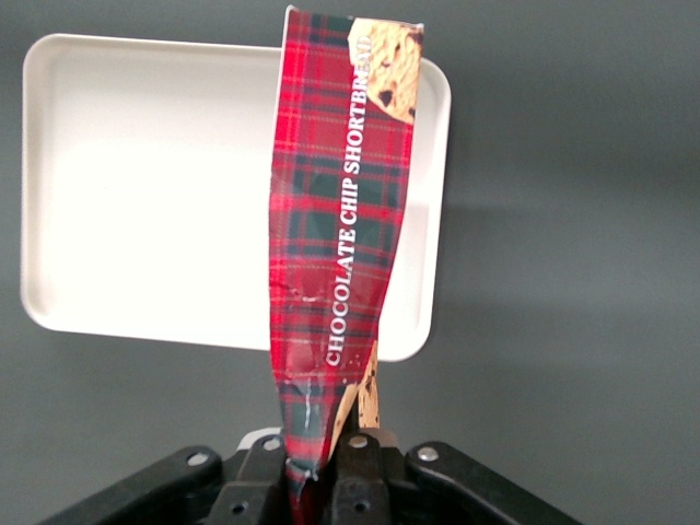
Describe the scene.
A black gripper holds a red tartan package labelled "Chocolate Chip Shortbread". Behind it, an empty white tray with rounded corners lies on a plain grey surface.
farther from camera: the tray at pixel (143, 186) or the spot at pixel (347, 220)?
the tray at pixel (143, 186)
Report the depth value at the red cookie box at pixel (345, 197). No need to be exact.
11 cm
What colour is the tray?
The tray is white.
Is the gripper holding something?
Yes, a package.
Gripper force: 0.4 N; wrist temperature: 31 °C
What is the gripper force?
The gripper force is 0.4 N.
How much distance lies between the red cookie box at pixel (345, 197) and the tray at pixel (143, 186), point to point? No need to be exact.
34 cm
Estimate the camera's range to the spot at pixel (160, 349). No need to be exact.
40 cm
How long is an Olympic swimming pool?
50 metres
